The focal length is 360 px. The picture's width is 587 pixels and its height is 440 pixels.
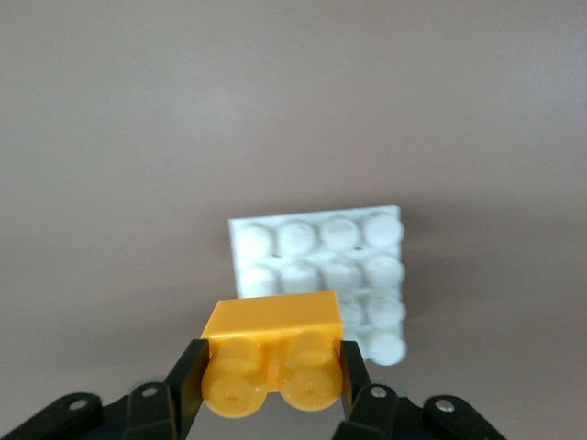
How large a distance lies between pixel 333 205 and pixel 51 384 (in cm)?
27.6

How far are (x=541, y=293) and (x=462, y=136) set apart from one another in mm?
153

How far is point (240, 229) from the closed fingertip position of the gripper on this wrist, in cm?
11.7

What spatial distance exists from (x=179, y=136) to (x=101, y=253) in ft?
0.36

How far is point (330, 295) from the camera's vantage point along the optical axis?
0.600ft

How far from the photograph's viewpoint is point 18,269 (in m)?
0.27

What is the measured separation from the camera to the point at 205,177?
267mm

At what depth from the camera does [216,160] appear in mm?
265

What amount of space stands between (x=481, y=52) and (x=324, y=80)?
4.59 inches

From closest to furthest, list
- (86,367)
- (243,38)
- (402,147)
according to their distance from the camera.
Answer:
(243,38) < (402,147) < (86,367)

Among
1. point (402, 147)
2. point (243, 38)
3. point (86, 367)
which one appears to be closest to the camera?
point (243, 38)

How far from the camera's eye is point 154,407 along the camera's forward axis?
105mm

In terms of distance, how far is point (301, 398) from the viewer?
141mm

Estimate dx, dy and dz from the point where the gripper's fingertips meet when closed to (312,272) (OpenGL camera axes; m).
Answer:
(0.022, 0.027, -0.095)

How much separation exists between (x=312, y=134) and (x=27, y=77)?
20.3cm

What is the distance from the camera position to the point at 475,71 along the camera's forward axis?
10.22 inches

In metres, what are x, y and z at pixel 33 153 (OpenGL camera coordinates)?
(-0.191, 0.051, -0.256)

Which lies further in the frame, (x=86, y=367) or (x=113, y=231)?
(x=86, y=367)

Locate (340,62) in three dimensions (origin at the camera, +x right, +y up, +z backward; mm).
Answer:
(32, 116, -254)

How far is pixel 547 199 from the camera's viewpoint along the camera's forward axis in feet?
0.93

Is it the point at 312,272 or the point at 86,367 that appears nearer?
the point at 312,272

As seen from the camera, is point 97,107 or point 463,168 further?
point 463,168

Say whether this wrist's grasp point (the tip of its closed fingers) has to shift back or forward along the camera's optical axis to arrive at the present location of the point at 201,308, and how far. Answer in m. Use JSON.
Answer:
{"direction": "forward", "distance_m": 0.123}

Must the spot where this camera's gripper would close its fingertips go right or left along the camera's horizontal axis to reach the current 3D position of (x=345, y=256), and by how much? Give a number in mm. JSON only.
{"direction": "right", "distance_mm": 47}

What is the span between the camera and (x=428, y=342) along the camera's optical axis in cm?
30.3

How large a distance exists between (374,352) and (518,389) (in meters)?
0.16

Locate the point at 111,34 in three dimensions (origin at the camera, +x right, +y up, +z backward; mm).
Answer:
(-128, 131, -243)
